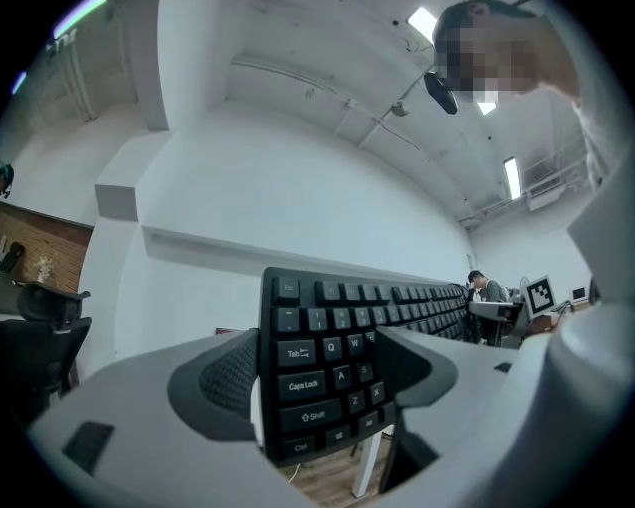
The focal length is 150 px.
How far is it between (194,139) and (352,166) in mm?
1399

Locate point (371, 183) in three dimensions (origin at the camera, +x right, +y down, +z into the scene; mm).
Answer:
(550, -720, 1402)

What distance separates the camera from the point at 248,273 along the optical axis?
88.3 centimetres

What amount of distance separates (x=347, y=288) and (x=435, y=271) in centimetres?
191.6

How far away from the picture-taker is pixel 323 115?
123.4 centimetres

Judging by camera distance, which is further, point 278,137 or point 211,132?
point 278,137

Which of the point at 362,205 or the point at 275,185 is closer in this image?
the point at 275,185

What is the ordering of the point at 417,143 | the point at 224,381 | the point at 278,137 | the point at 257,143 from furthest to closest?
the point at 417,143 > the point at 278,137 > the point at 257,143 > the point at 224,381

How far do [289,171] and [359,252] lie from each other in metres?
0.794

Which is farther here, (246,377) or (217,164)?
(217,164)

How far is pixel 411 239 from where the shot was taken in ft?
4.641

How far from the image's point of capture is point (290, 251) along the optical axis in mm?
865

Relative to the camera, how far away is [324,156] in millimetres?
1236

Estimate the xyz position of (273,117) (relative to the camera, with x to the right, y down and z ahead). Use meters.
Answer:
(-0.429, -1.339, 1.139)

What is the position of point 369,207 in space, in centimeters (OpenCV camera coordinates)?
(46.4, -41.6, 127.1)

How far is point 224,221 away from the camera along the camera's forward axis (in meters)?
0.748

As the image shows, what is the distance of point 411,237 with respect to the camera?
4.693 ft

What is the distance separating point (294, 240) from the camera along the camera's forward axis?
89.2cm

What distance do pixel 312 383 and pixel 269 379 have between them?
0.096ft

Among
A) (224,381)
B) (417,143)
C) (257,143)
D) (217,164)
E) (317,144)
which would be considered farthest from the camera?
(417,143)

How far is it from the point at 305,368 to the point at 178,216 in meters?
0.978

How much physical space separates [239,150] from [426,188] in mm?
2520

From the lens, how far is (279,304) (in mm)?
104
